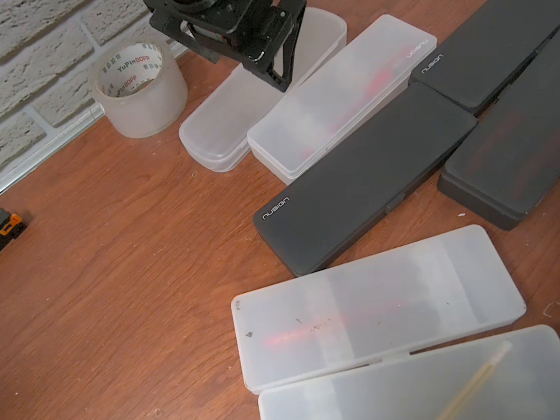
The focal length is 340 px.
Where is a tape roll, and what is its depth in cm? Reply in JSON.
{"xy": [145, 111], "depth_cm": 36.6}
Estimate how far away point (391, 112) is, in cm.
30.1
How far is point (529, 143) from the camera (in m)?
0.27
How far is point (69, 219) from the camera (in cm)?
36.1
